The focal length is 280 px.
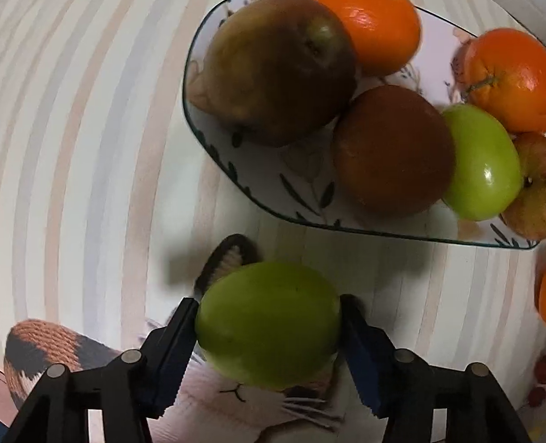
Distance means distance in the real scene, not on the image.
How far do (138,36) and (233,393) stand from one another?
23.7 cm

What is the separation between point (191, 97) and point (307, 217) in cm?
7.5

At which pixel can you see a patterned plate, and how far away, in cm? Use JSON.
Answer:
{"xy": [218, 150], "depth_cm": 11.1}

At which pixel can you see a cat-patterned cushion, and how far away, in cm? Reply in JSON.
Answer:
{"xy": [218, 418], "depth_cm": 13.3}

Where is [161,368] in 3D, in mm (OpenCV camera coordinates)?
(-34, 45, 70)

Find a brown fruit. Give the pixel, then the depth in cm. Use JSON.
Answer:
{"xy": [392, 150], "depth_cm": 8.6}

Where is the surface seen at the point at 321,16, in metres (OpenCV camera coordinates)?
(0.018, -0.075, 0.078)

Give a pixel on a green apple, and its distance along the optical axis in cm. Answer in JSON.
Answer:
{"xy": [268, 324], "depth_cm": 9.0}

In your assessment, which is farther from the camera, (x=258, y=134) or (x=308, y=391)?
(x=308, y=391)

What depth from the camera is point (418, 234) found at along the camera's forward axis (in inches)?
4.59

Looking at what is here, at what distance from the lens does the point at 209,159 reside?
0.139 m

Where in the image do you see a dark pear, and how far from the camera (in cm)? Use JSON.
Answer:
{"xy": [276, 65], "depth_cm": 7.9}

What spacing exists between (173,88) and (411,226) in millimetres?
150

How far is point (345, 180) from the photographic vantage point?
104mm

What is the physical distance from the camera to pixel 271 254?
0.456 feet

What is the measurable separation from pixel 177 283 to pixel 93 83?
5.64 inches

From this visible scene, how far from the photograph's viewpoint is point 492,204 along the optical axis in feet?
0.328

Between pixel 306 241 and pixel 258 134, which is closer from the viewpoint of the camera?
pixel 258 134

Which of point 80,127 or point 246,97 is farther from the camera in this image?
point 80,127

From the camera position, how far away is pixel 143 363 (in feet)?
0.227

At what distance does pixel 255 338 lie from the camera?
3.51 inches

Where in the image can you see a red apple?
[545, 186]

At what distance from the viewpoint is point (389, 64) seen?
0.113m
